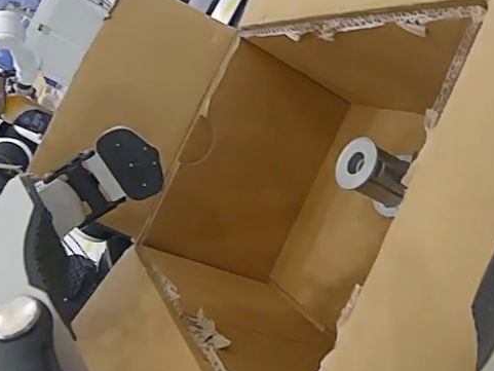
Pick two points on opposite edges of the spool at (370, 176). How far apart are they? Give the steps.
Physical size ≈ 4.0 cm
Edge pixels: (361, 194), (384, 150)
Size in the image = sqrt((384 - 361)^2 + (194 - 150)^2) = 50 px
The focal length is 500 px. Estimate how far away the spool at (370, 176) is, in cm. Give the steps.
Distance from the camera = focal length * physical size / size in the image = 500 * 4.0 / 50 = 40.0 cm
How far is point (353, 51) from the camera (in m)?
0.383
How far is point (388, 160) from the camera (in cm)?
39.1
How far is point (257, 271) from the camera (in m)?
0.534
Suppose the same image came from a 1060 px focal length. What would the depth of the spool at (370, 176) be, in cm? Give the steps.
Distance from the camera = focal length * physical size / size in the image = 1060 * 4.0 / 50 = 84.8 cm
